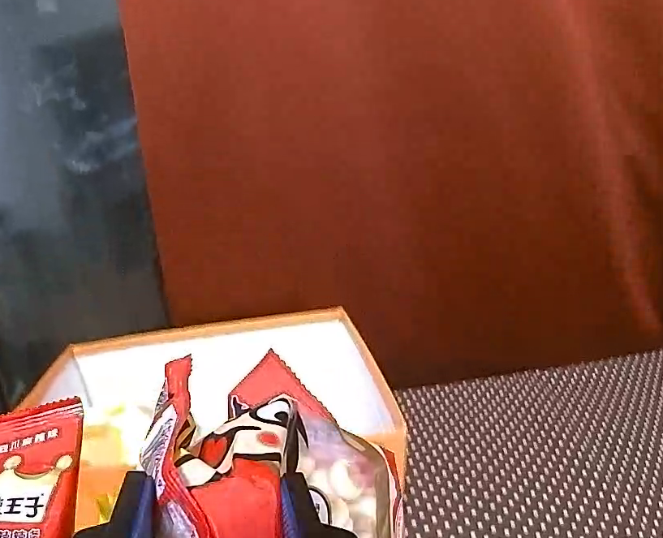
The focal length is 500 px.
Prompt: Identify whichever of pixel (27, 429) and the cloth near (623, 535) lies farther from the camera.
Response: cloth near (623, 535)

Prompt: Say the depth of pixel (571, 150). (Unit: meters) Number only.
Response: 0.476

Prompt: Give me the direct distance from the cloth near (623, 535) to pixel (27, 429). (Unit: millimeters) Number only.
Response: 369

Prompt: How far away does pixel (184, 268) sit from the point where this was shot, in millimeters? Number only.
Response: 429

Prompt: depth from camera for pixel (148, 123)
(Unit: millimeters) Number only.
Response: 398

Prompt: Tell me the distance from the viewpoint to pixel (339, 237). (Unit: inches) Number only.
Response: 18.0

